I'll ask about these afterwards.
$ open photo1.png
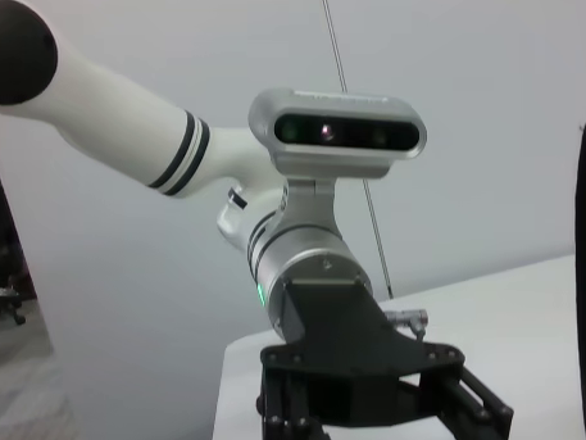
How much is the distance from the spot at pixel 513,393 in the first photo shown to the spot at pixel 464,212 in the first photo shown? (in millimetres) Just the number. 319
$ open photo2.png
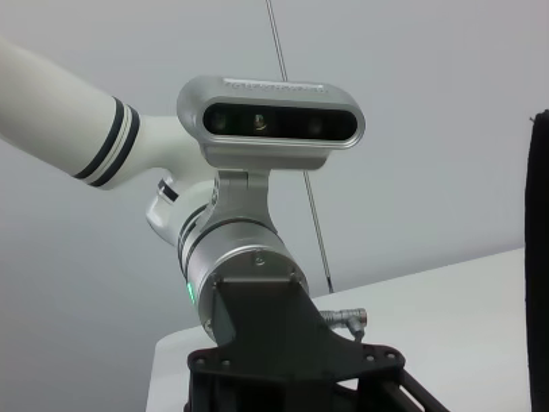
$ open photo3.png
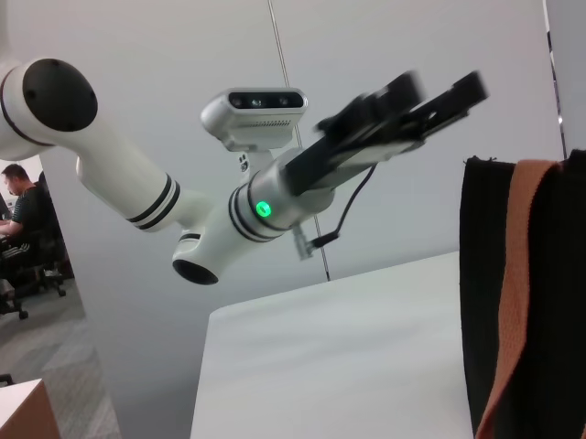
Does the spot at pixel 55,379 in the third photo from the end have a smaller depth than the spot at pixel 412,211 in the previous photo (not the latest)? No.
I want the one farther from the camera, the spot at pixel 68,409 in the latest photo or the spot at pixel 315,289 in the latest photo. spot at pixel 68,409 in the latest photo
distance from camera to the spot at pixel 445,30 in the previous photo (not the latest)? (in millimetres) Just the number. 828
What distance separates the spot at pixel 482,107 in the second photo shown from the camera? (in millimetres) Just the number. 846
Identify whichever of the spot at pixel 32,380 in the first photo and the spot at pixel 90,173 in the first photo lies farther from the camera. spot at pixel 32,380 in the first photo
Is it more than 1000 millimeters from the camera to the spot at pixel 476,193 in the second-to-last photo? No.
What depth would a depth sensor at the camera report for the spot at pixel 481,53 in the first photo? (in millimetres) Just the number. 819
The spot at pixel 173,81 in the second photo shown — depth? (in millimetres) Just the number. 818
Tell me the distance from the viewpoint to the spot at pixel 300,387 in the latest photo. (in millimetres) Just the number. 543
